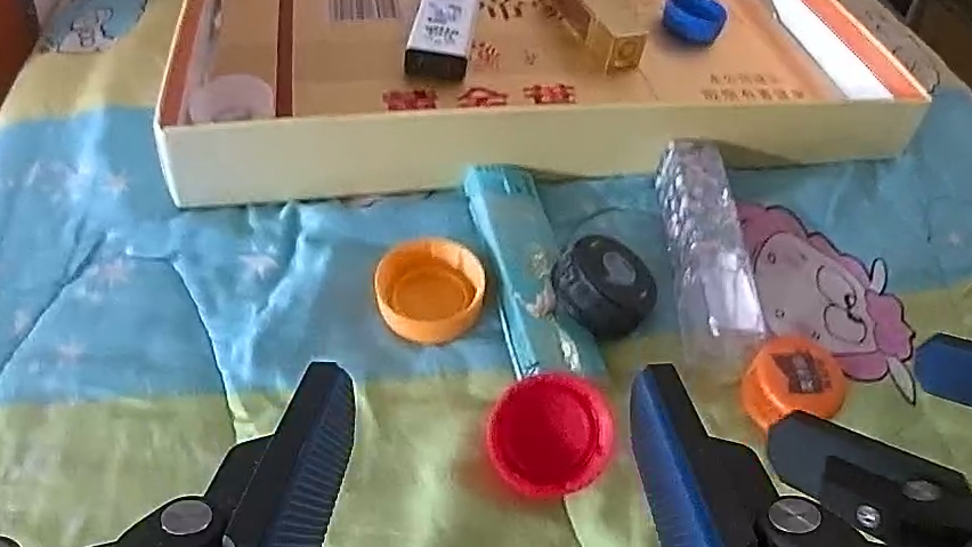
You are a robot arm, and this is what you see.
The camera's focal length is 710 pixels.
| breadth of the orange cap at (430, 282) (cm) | 3 |
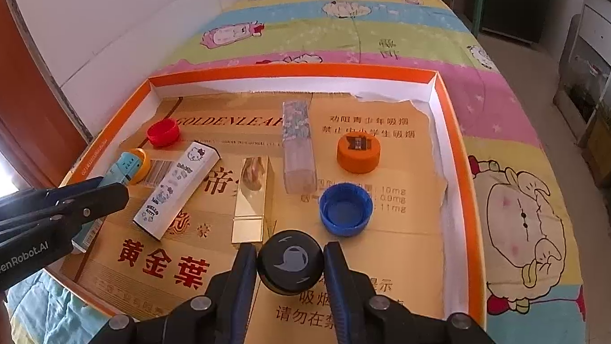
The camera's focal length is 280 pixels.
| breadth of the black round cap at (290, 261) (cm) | 3 |
